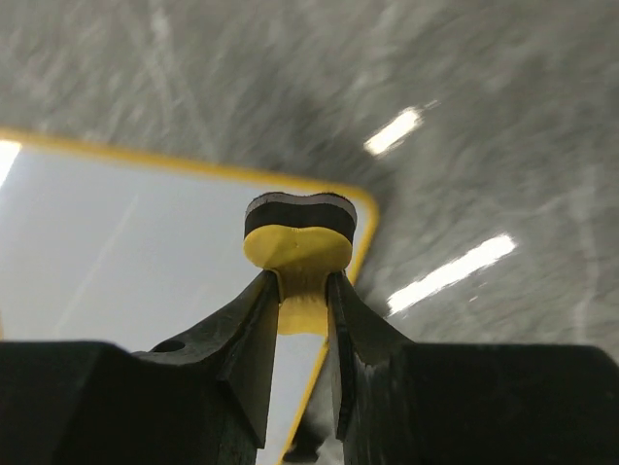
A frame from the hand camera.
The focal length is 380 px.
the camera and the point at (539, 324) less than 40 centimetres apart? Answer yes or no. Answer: Yes.
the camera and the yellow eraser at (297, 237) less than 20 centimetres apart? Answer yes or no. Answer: Yes.
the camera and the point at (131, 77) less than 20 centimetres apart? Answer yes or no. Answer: No.
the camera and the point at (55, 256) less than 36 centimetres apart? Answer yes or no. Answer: No.
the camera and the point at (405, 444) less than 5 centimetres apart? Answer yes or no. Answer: Yes.
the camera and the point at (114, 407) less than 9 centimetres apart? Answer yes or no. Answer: Yes.
